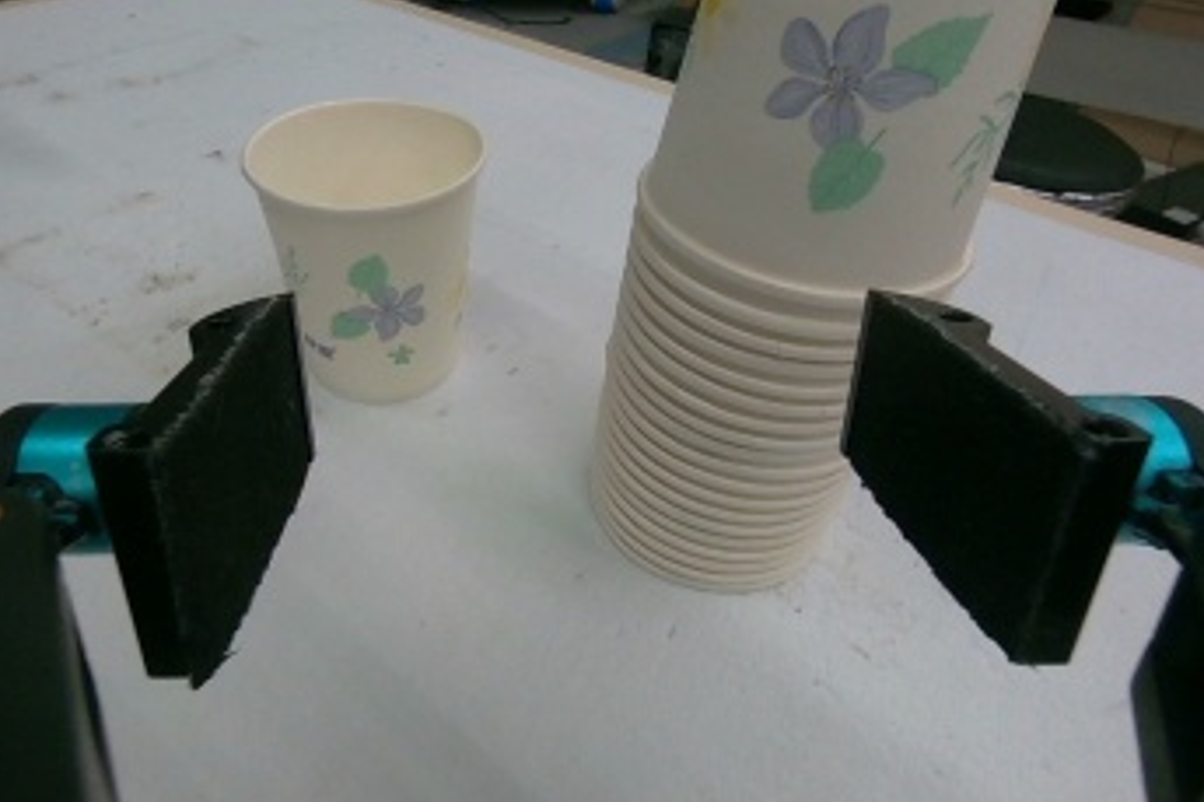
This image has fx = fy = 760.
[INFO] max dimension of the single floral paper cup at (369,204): 3.8 inches
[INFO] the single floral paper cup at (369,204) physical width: 2.3 inches
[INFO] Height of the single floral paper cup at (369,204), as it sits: 3.1 inches
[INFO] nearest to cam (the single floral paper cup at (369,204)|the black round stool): the single floral paper cup
